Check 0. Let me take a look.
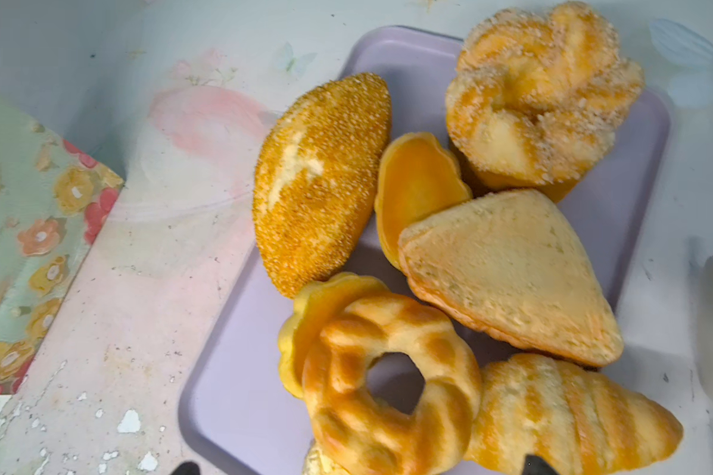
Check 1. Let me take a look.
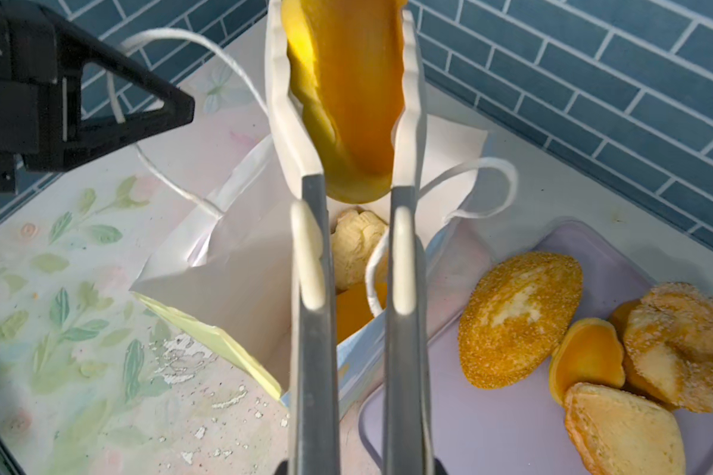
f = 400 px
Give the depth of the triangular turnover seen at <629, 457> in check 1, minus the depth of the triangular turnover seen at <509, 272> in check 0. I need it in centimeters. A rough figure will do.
13 cm

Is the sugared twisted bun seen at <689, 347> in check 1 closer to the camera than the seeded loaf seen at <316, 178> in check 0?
no

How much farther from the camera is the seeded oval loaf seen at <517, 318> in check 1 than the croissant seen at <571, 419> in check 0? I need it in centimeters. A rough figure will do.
20 cm

